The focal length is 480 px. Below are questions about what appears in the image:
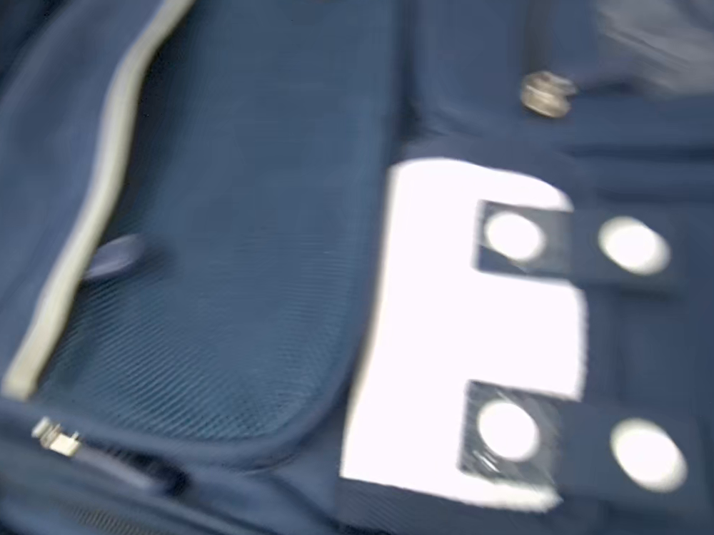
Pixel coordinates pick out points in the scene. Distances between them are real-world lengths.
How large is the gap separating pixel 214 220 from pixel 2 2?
0.158 meters

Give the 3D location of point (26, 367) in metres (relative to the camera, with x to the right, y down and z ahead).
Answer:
(-0.111, 0.031, 0.142)

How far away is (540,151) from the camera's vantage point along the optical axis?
0.596ft

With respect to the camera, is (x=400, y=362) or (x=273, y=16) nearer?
(x=400, y=362)

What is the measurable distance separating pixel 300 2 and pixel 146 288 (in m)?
0.131

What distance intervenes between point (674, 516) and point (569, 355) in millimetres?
47

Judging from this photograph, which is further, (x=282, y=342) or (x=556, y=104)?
(x=556, y=104)

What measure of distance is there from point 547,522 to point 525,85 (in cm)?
13.7

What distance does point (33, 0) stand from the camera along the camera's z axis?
22.0 cm

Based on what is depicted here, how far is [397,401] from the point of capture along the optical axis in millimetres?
148

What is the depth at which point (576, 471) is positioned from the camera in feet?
0.467

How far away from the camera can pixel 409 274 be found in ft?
0.534

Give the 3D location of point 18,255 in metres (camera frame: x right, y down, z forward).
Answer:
(-0.123, -0.004, 0.158)

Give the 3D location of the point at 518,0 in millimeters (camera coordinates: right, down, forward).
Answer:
(58, -94, 209)

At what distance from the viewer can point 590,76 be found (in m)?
0.193

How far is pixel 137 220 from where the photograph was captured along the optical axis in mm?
170

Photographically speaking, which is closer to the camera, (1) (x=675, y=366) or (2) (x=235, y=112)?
(1) (x=675, y=366)

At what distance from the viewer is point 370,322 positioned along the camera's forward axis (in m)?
0.155

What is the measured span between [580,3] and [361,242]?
0.126 m

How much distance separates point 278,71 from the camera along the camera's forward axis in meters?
0.197

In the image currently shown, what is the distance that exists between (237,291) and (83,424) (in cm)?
6.3
